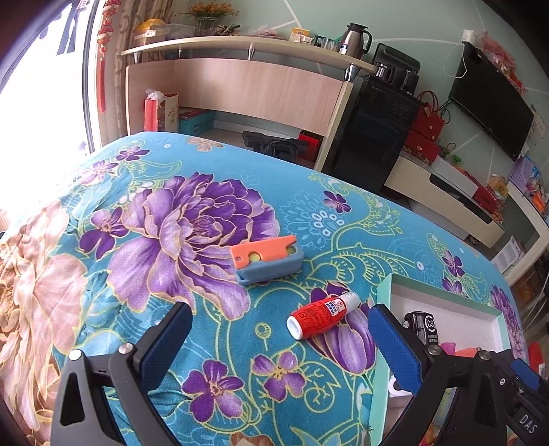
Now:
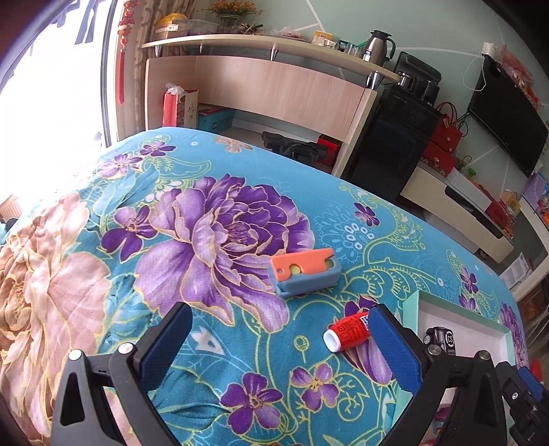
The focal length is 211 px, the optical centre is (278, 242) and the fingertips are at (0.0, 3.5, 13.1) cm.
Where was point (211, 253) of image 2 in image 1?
[176, 246]
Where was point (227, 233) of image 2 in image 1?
[192, 227]
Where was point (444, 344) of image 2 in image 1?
[423, 329]
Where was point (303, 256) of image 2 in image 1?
[263, 244]
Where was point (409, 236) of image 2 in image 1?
[384, 221]
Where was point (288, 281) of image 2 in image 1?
[247, 269]
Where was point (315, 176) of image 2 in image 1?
[285, 168]
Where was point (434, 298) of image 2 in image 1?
[412, 282]
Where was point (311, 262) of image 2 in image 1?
[271, 249]
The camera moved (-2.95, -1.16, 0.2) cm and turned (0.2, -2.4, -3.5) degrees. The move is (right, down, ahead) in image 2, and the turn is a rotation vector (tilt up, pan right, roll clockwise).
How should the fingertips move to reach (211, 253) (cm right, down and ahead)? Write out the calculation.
In image 1: (176, 246)
Lens distortion: too large to triangulate
Depth by eye ≈ 19.8 cm
Right of the camera ≈ -6.5 cm
Down from the camera ≈ 1.1 cm
From the fingertips = (right, down, depth) − fingertips = (-6.5, 1.1, 19.8) − (0.0, 3.5, 13.1) = (-6.5, -2.4, 6.7) cm
Is that point where the fingertips would close? no
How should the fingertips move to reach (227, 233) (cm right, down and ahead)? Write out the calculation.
In image 1: (192, 227)
Lens distortion: too large to triangulate
Depth by eye ≈ 22.0 cm
Right of the camera = (x − centre x) × depth ÷ focal length = (227 − 278) × 22.0 ÷ 211 = -5.3 cm
Down from the camera = (y − centre y) × depth ÷ focal length = (233 − 242) × 22.0 ÷ 211 = -0.9 cm
From the fingertips = (right, down, depth) − fingertips = (-5.3, -0.9, 22.0) − (0.0, 3.5, 13.1) = (-5.3, -4.4, 8.9) cm
Is that point where the fingertips would close? no
